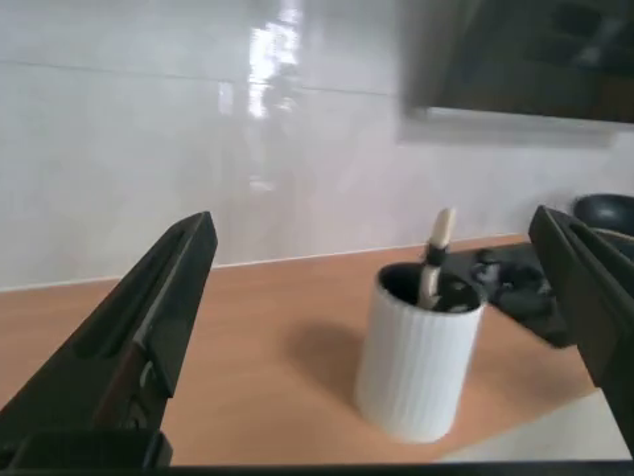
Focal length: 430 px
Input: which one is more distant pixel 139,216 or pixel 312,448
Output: Pixel 139,216.
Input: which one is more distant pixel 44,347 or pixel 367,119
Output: Pixel 367,119.
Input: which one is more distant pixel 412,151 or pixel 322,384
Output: Pixel 412,151.
